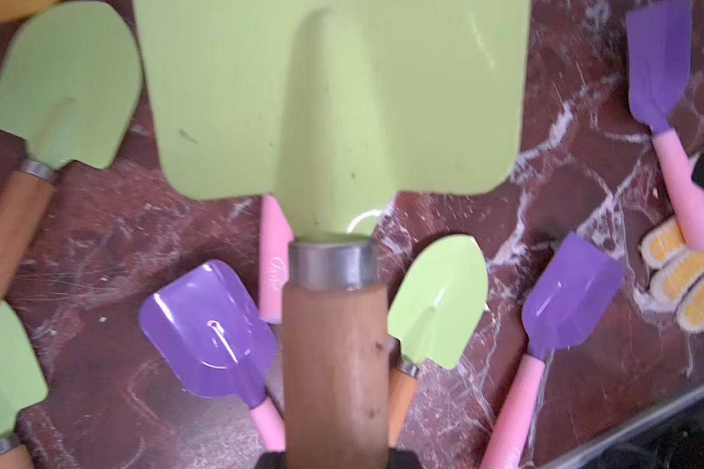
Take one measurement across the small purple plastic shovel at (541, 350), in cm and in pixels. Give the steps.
Actual size ≈ 19.4 cm
Edge pixels: (480, 465), (597, 248)
Size in the image = √((597 − 480)² + (465 − 248)²) = 247 px
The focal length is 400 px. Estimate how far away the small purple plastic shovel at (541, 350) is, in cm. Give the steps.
Distance from the camera = focal length × actual size ÷ size in the image = 400 × 19.4 ÷ 247 = 31.4 cm
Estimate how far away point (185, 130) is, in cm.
8.2
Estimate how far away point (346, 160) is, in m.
0.079
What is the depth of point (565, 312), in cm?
34.2
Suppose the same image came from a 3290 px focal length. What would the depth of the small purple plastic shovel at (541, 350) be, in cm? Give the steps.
Distance from the camera = focal length × actual size ÷ size in the image = 3290 × 19.4 ÷ 247 = 258.4 cm
